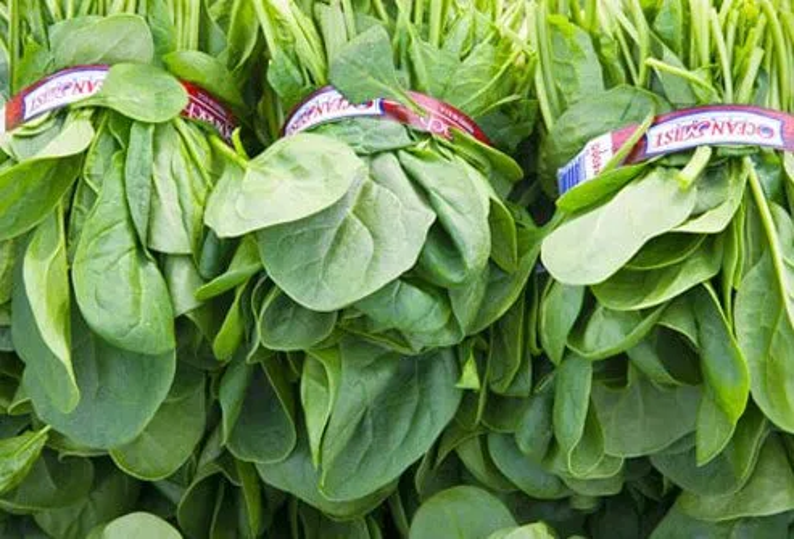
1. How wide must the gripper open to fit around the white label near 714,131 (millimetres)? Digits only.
13
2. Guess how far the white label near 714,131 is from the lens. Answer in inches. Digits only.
28.9
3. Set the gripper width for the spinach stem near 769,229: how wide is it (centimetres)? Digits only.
0.4
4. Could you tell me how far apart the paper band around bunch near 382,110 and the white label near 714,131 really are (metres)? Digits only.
0.131
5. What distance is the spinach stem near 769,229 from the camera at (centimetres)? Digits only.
72.6
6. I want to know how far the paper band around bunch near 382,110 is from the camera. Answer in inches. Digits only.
29.5
